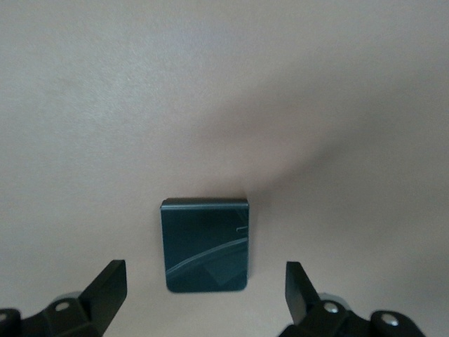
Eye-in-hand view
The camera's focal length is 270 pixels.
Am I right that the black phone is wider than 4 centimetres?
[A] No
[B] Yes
[B]
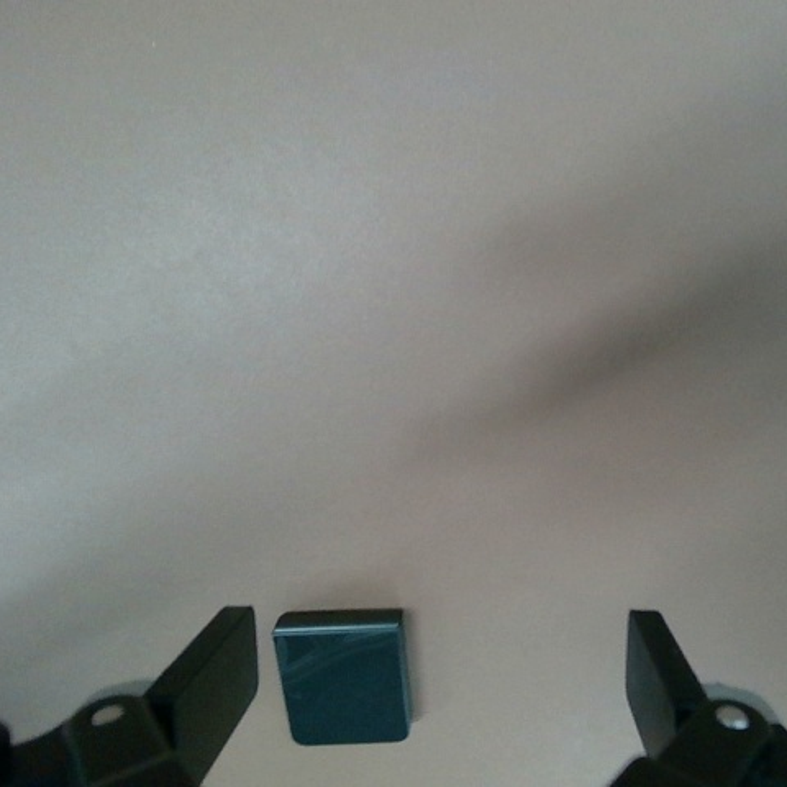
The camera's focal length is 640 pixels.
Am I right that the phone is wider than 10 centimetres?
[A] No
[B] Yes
[A]
